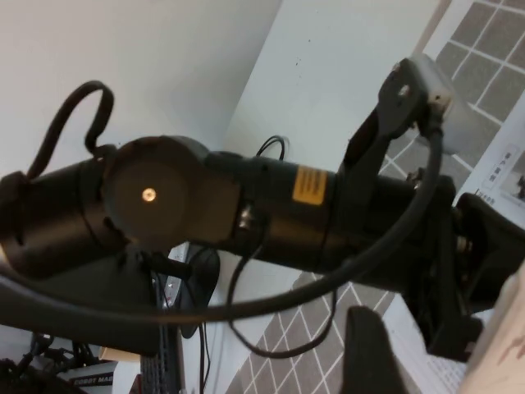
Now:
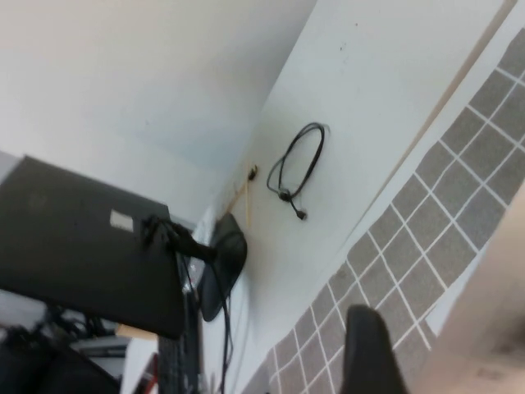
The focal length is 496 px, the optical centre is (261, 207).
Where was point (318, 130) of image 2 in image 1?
[279, 143]
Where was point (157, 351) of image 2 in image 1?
[140, 373]
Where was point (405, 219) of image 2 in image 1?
hidden
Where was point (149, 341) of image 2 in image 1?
[133, 363]
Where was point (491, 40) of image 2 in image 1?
[422, 46]
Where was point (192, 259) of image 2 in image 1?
[168, 279]
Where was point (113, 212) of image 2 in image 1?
hidden
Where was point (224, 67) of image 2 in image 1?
[189, 88]
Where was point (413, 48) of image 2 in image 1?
[357, 58]
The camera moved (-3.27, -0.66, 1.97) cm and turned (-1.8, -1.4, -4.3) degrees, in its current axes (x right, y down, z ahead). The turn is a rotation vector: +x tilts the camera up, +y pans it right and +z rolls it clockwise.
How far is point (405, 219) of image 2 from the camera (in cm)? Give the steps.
In image 1: hidden, so can't triangulate
Depth by eye: about 50.0 cm
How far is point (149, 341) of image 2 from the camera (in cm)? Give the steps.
In image 1: (133, 363)
Lens distortion: small
Without the rotation = (133, 363) rotated by (1.8, 1.4, 4.3) degrees = (136, 336)
Parallax in x = 136 - 149 = -13 px
Pixels from centre = 136 - 261 = -125 px
Depth = (focal length * move right - pixels from centre * move ahead) / parallax = (496 * (-3.27) - (-125) * 1.97) / (-13) = (-1621.92 - (-246.25)) / (-13) = -1375.67 / (-13) = 105.8 cm
